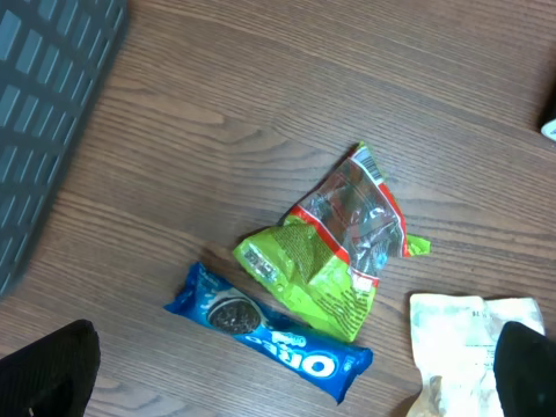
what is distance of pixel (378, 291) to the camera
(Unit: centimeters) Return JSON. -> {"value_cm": 38.0}
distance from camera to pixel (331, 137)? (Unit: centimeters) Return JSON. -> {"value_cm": 38.0}
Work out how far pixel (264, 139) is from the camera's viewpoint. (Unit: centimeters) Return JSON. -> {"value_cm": 37.8}
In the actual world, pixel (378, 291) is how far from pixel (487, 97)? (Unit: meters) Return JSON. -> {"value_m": 0.231}
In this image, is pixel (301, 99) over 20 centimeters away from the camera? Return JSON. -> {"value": true}
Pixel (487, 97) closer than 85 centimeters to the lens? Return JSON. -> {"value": true}
